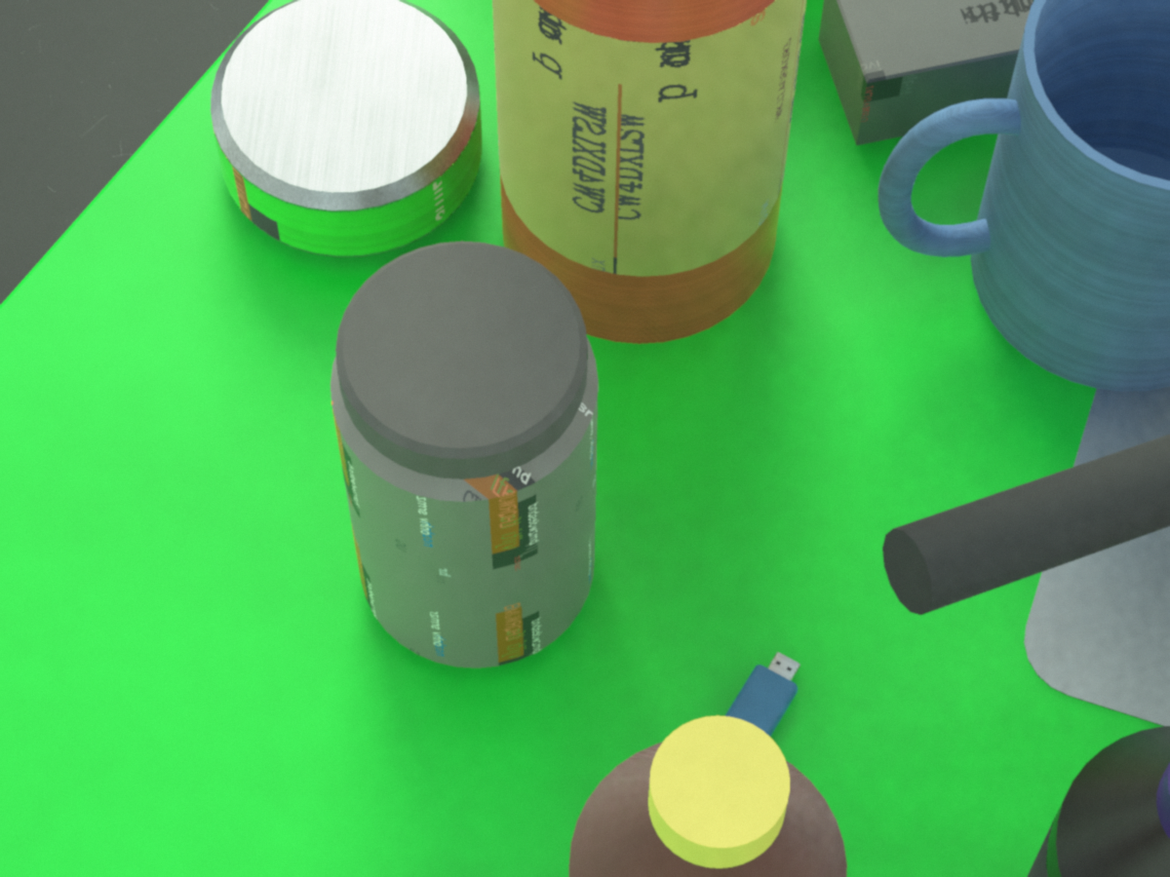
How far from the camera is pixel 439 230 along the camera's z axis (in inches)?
33.01

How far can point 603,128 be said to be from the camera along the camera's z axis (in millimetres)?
719

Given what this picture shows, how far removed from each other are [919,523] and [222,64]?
1.022 feet

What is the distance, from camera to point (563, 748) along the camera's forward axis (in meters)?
0.75

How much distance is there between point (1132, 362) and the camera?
79.5 centimetres

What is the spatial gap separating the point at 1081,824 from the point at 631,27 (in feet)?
0.76

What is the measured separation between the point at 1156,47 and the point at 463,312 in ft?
0.85

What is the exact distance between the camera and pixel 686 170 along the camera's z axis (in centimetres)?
73.6

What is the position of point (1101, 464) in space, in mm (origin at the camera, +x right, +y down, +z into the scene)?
(128, 6, 648)

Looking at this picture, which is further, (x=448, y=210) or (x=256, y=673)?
(x=448, y=210)

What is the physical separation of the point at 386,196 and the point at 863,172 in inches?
6.23

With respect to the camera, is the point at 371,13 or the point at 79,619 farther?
the point at 371,13

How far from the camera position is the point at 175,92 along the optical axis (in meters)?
1.80

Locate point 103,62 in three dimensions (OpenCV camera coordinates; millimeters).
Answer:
(-334, -261, 1816)

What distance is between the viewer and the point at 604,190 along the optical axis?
2.448 feet

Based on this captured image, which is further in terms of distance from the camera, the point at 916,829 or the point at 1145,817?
the point at 916,829

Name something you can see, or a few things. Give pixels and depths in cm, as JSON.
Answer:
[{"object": "mug", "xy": [1063, 200], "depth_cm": 74.3}, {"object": "jar", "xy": [468, 451], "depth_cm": 65.1}]

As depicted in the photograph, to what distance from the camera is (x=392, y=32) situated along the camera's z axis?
832 millimetres
